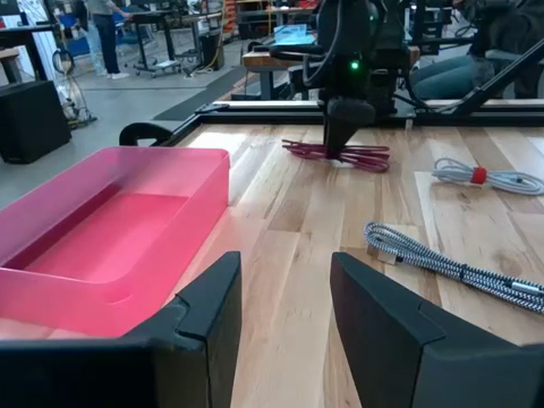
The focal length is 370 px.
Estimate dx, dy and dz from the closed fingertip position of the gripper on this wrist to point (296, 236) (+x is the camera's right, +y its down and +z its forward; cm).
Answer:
(1.8, 1.4, 28.0)

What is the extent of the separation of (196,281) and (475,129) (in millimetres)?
673

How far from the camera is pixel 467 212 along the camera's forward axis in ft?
1.350

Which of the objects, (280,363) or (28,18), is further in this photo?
(28,18)

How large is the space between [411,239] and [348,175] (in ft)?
0.581

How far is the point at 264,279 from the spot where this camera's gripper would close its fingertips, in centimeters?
22.6

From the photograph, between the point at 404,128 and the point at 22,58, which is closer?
the point at 404,128

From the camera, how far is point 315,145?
587 millimetres

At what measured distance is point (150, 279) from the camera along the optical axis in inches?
11.27

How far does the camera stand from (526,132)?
1.987 feet

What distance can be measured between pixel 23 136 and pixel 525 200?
3.399m

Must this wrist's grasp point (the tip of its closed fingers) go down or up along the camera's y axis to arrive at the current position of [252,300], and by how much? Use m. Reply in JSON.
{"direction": "down", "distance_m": 0.061}

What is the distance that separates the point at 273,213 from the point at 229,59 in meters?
5.121

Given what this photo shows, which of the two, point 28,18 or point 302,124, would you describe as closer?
point 302,124

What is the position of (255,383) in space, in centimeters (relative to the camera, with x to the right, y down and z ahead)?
(-1.1, 11.8, 23.9)

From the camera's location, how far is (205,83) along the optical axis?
4.656 metres

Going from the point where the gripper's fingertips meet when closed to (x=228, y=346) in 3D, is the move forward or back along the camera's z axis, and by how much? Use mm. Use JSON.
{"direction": "back", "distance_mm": 30}

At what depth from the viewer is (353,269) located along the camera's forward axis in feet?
0.309

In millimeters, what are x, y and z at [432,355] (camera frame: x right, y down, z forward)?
(25, 24, 58)

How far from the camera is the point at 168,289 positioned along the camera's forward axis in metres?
0.323

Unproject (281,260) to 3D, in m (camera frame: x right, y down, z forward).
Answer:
(0.009, 0.054, 0.354)

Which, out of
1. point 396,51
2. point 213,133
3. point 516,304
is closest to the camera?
point 516,304

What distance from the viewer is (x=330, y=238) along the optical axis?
0.382 meters

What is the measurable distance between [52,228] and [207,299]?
410 millimetres

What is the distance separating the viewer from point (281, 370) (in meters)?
0.247

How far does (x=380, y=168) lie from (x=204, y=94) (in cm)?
388.5

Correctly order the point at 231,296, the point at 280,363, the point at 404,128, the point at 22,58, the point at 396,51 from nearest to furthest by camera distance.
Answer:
the point at 231,296, the point at 280,363, the point at 396,51, the point at 404,128, the point at 22,58
